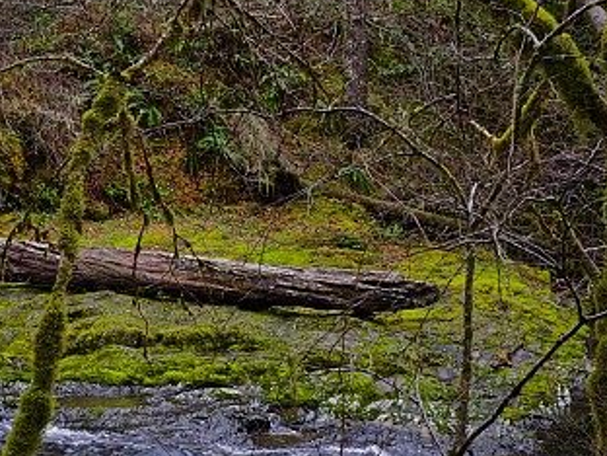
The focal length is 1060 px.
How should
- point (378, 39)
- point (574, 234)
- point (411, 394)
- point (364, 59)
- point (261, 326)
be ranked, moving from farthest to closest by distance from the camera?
point (378, 39) > point (364, 59) > point (261, 326) > point (411, 394) > point (574, 234)

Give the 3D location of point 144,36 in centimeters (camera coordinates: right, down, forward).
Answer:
(-229, -280, 1608)

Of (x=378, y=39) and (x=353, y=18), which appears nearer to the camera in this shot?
(x=353, y=18)

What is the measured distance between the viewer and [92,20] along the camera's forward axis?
16.3 metres

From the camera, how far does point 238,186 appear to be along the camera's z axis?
53.3 feet

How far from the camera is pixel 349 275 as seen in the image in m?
11.4

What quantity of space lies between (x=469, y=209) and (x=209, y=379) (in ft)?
22.7

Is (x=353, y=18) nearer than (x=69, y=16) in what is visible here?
Yes

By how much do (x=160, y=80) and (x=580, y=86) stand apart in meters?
11.8

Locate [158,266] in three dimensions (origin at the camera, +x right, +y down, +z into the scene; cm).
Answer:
(-153, 41, 1158)

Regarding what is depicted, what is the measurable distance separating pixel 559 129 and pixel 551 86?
4.72 meters

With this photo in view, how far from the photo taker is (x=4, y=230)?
1369 cm

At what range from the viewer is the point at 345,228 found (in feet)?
45.7

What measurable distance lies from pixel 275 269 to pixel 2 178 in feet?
16.7

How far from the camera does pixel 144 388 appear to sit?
10.1m

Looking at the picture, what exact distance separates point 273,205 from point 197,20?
10.2m

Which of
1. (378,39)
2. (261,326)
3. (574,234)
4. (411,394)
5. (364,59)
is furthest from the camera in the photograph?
(378,39)

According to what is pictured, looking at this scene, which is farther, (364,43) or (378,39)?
(378,39)

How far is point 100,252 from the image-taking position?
1205 cm

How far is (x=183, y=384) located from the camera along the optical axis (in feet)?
33.0

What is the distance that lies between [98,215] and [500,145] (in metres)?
11.2

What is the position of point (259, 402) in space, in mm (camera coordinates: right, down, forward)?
(-387, 1580, 9645)

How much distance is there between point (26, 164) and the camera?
49.2 ft
